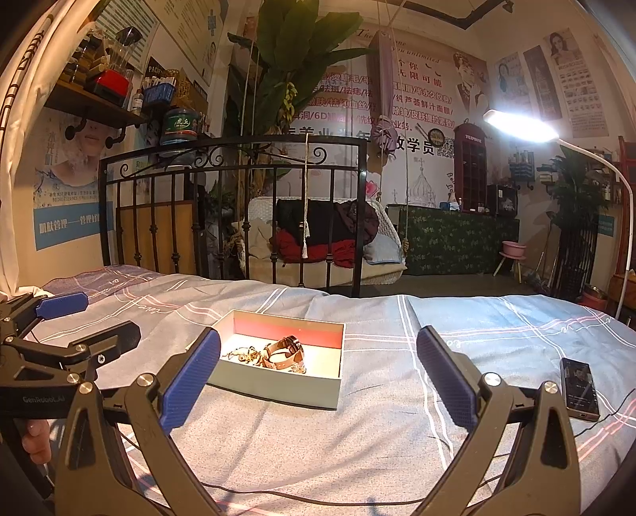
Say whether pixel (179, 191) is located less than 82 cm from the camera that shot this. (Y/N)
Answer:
N
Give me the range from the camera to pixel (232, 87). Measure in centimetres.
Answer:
approx. 208 cm
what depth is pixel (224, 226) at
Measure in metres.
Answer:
approx. 2.27 m
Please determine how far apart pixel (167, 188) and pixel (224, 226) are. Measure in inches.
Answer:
approx. 53 in
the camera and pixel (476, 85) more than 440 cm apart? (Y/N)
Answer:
N
